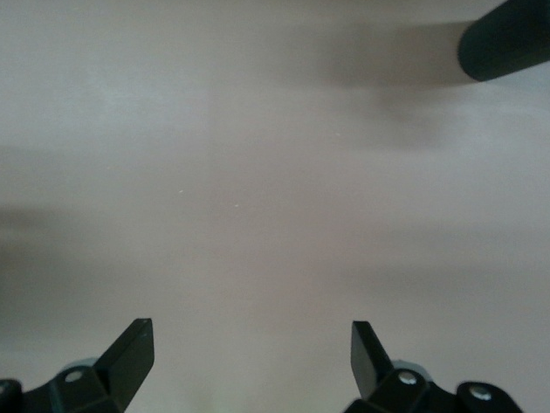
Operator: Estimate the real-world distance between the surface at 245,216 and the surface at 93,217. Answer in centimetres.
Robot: Approx. 26.9 centimetres
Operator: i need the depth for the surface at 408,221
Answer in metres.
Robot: Approx. 0.583 metres
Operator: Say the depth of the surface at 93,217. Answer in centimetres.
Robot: Approx. 59.6 centimetres
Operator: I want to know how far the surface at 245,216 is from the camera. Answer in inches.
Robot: Approx. 23.2 inches
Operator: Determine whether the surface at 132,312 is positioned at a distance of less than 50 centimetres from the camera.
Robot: No
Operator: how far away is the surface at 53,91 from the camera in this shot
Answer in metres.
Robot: Approx. 0.563 metres
